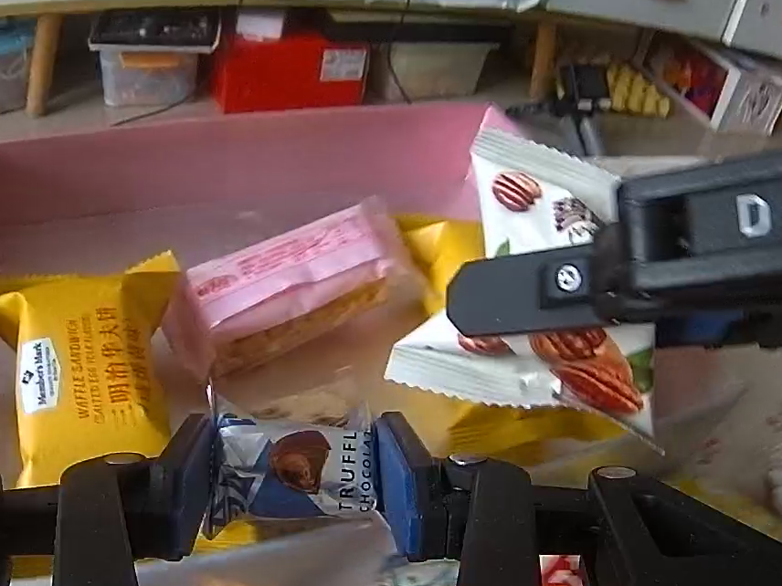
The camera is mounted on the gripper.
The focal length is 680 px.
> Which half of the photo would you search to find the pink wafer pack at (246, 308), left or right?
left
> For someone standing behind the camera and looking the same way, is the pink wafer pack to their left or right?
left
